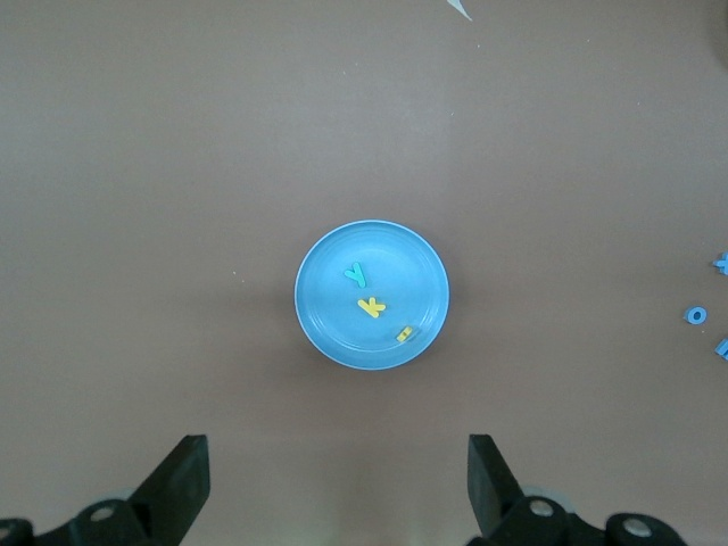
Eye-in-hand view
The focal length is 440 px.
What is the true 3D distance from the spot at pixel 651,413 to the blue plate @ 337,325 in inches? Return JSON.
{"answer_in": 18.5}
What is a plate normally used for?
A plate is normally used for holding or serving food.
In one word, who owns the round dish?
Unknown
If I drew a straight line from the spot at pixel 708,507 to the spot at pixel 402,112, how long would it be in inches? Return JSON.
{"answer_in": 28.8}
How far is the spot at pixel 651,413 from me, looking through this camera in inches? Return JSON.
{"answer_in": 24.7}
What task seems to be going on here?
The robot seems to be sorting small letter-shaped pieces, with some placed on a blue plate.
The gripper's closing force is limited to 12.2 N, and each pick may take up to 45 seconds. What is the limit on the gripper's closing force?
The gripper's closing force is limited to 12.2 N.
